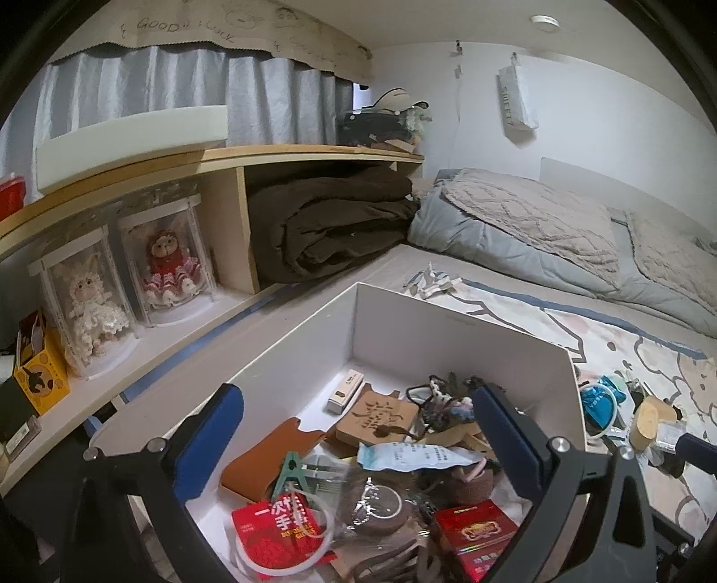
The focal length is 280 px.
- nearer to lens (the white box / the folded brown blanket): The white box.
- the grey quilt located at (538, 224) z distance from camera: 71.1cm.
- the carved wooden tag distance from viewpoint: 26.4cm.
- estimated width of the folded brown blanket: 20.3cm.
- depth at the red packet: 14.5cm.
